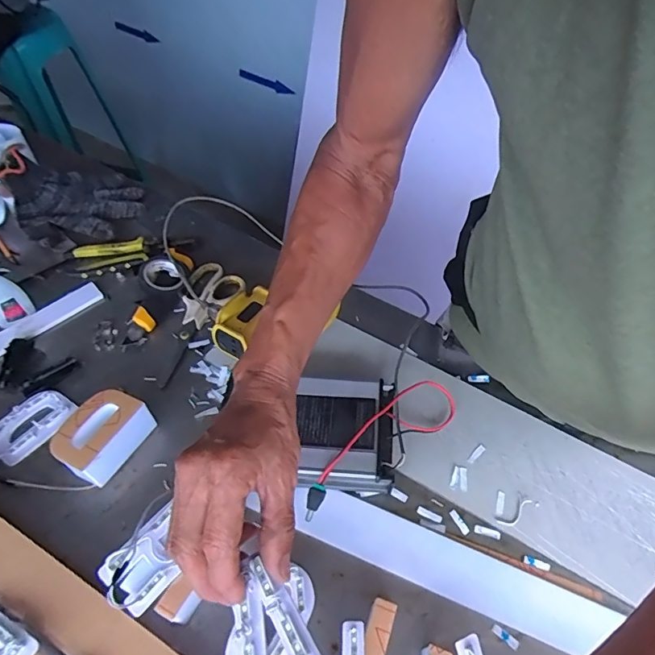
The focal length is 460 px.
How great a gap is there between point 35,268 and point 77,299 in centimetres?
7.9

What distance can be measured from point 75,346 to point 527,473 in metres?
0.541

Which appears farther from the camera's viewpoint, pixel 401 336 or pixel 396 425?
pixel 401 336

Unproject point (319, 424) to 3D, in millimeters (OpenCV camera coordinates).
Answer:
(-7, 97, 458)

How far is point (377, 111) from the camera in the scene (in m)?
0.331

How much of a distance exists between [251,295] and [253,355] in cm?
21.6

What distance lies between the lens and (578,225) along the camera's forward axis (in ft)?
0.834

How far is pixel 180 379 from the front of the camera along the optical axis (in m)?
0.547

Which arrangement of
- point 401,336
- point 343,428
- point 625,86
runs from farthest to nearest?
point 401,336
point 343,428
point 625,86

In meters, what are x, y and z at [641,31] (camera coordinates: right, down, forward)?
(0.119, -0.112, 0.173)

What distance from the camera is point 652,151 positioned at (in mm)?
201

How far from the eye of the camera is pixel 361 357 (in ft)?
1.830

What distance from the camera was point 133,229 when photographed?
703 millimetres

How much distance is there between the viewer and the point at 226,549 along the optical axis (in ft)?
0.883

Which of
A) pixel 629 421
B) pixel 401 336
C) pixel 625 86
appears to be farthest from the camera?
pixel 401 336

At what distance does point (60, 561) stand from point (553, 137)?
1.591 feet

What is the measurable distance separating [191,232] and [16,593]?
1.585ft

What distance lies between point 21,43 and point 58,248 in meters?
0.895

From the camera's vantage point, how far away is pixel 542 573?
1.345ft

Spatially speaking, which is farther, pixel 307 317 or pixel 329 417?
pixel 329 417

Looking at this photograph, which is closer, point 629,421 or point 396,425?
point 629,421

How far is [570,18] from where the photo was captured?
0.664ft

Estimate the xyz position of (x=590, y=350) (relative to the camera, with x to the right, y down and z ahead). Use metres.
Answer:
(0.193, 0.017, 0.324)
